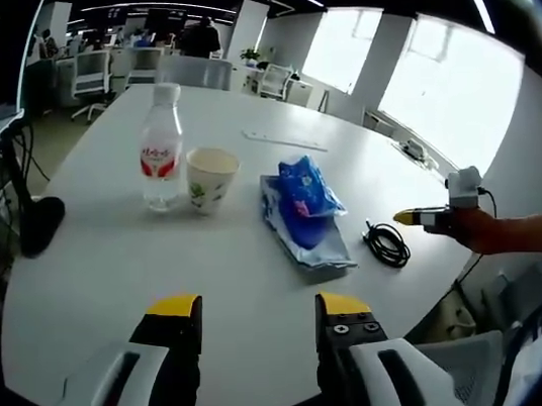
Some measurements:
### Towing the paper cup at column 210, row 178 and the thin flat strip at column 283, row 138 away from the lens together, is the paper cup at column 210, row 178 the trailing one?
yes

### Would the camera flash's light be weaker by the time it reached the paper cup at column 210, row 178 than at the thin flat strip at column 283, row 138?
no

